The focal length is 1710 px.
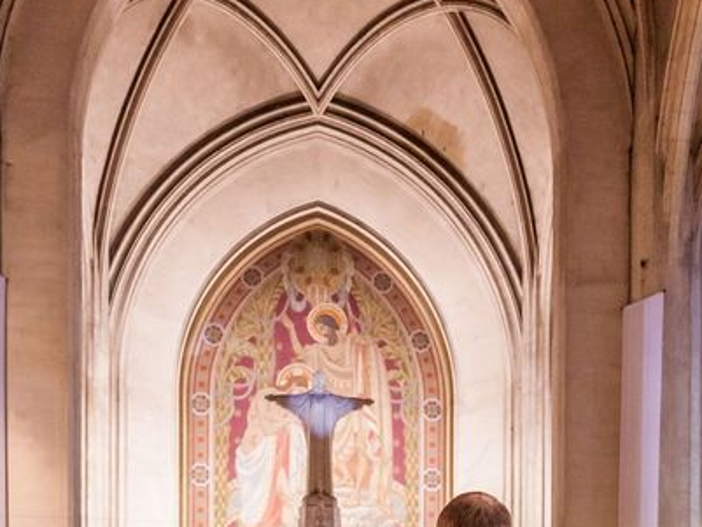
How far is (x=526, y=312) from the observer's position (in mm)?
23666

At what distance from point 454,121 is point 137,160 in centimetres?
426

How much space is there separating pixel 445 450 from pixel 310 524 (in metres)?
3.89

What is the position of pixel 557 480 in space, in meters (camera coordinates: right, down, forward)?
(1.82, 1.91, 14.97)

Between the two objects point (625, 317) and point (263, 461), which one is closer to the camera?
point (625, 317)

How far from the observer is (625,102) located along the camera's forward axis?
1524 centimetres

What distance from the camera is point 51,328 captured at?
14.6m

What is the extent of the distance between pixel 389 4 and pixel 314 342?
5.96 metres

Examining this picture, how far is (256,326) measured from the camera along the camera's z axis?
2522cm

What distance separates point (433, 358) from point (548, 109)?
10.1m

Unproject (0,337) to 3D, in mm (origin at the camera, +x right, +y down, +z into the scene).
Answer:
(-2913, 613, 14331)

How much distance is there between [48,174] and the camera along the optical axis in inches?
582

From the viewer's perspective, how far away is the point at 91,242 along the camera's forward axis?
2259 centimetres

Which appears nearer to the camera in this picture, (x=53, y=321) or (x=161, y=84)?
(x=53, y=321)

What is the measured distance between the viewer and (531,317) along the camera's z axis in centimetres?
2357

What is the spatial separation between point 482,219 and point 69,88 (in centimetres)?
974

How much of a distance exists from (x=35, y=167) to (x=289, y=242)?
1086 cm

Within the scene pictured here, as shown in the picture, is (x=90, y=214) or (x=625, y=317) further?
(x=90, y=214)

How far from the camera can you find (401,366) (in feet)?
82.6

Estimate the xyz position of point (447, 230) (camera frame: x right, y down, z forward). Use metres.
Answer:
(1.37, -0.47, 24.21)

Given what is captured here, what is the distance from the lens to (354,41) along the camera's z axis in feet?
72.7
